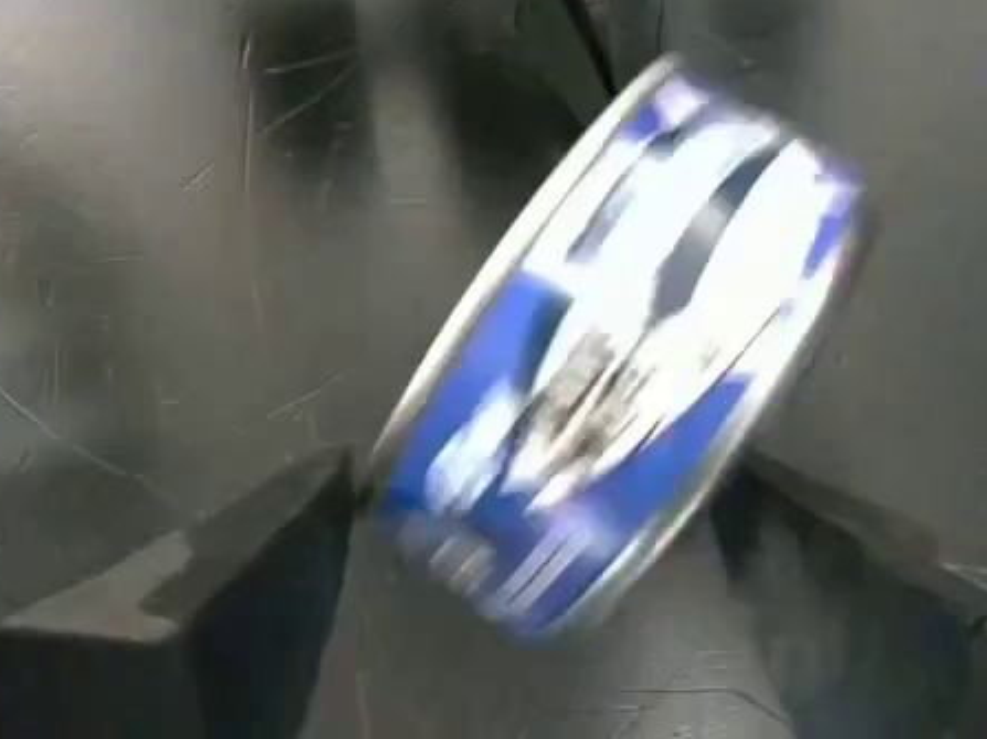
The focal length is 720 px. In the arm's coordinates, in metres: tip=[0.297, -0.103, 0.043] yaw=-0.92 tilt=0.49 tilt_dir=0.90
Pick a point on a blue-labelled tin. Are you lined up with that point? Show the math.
Blue-labelled tin: at (621, 345)
Where the gripper would land: (533, 473)
Gap right in the picture ≈ 0.012 m
Gap up in the picture ≈ 0.015 m
Picture right, in the arm's axes = (cos(yaw), sin(yaw)) = (cos(-0.92), sin(-0.92)) = (0.606, -0.796)
Picture up, in the arm's axes = (-sin(yaw), cos(yaw)) = (0.796, 0.606)
Move = gap right × picture right + gap up × picture up = 0.012 × (0.606, -0.796) + 0.015 × (0.796, 0.606) = (0.019, 0.000) m
Target = tip + move = (0.297, -0.103) + (0.019, 0.000) = (0.316, -0.103) m
Distance to move = √(0.019² + 0.000²) = 0.019 m
Lined up (within 0.02 m)? 0.019 < 0.02, so yes
